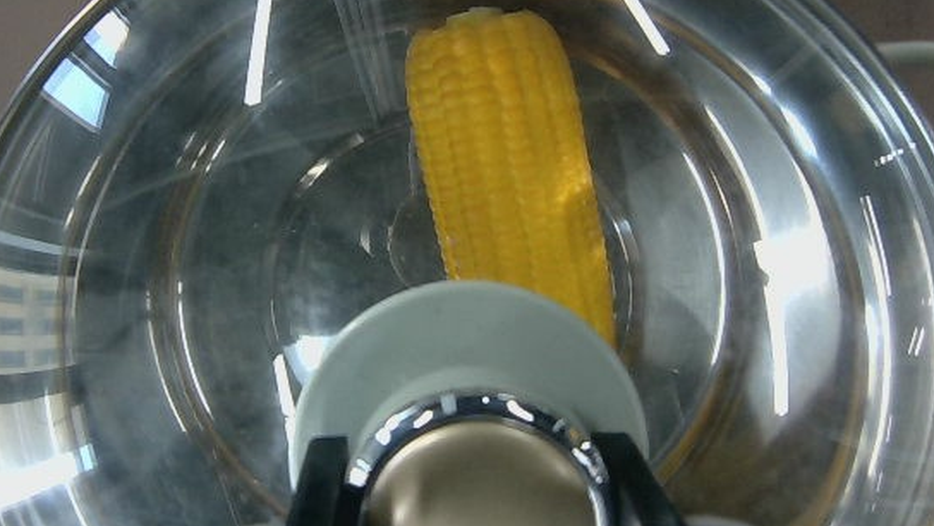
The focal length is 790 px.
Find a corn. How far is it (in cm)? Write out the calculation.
Pixel: (495, 107)
Edges: (430, 197), (589, 168)
Size in the image = √((589 − 430)² + (197 − 168)²) = 162 px
Physical size ≈ 4.7 cm
Distance from the camera = focal length × physical size ÷ size in the image = 790 × 4.7 ÷ 162 = 22.9 cm
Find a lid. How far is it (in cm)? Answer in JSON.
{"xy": [205, 188], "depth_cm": 26.4}
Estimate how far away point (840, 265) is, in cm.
20.8
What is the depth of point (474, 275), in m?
0.229
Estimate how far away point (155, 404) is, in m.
0.257
